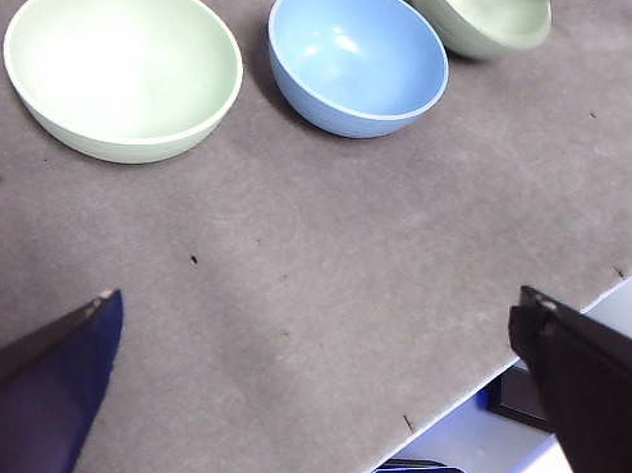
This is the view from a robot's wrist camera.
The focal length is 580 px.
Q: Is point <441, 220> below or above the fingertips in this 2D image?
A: Above
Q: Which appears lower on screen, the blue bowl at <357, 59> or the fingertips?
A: The fingertips
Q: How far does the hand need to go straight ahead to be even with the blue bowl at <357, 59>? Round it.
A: Approx. 37 centimetres
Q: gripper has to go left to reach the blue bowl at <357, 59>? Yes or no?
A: No
